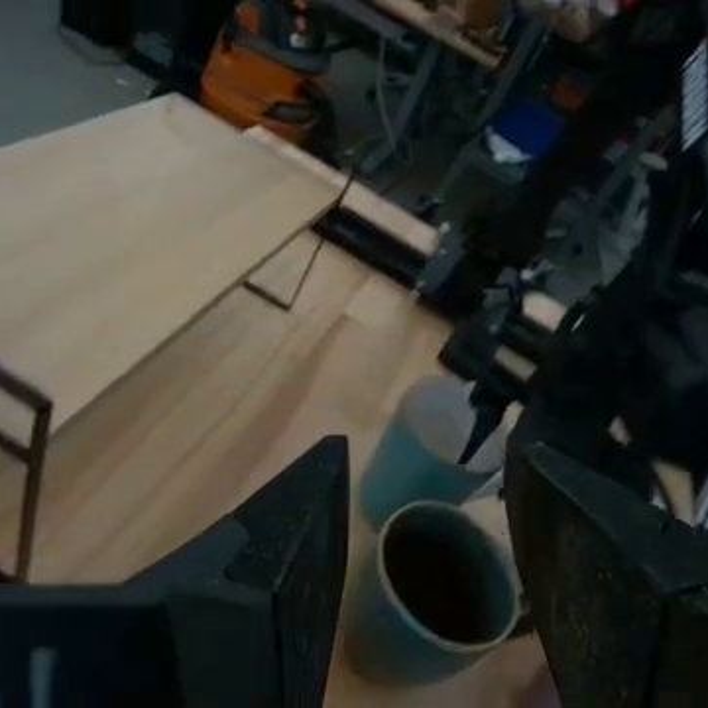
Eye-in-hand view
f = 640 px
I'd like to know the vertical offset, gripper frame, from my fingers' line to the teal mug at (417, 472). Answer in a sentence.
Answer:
The gripper's vertical error to the teal mug at (417, 472), expressed in its own frame, is 189 millimeters down.
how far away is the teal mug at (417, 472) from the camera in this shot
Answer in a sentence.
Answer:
The camera sees the teal mug at (417, 472) at a depth of 482 millimeters.
